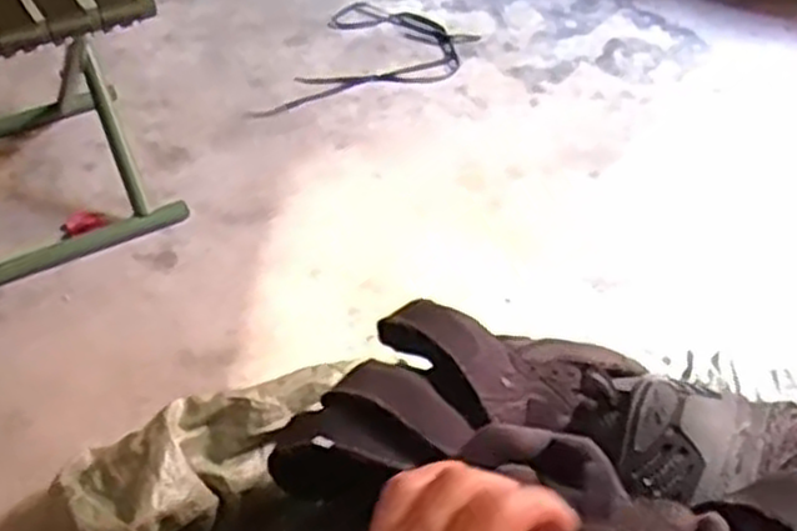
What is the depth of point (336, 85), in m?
1.284
